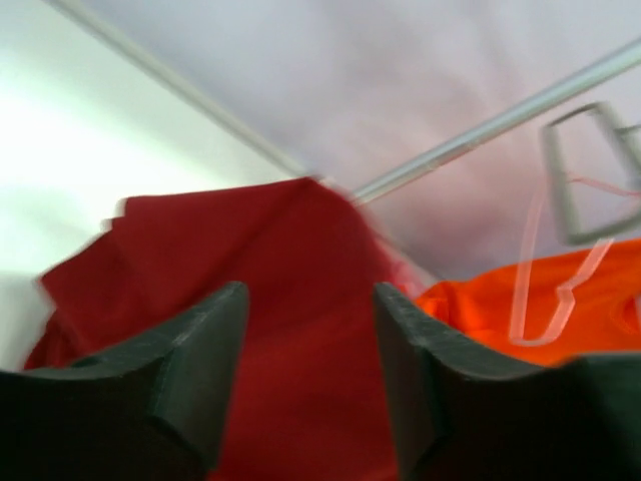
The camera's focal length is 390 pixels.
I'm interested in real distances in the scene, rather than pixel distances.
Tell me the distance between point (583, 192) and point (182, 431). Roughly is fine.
approx. 88 centimeters
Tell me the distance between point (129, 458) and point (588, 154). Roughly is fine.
approx. 82 centimeters
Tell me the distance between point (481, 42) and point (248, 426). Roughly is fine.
approx. 56 centimeters
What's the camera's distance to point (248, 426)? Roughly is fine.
approx. 21 centimeters
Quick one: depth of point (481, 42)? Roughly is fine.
approx. 54 centimeters
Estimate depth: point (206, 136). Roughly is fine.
approx. 56 centimeters
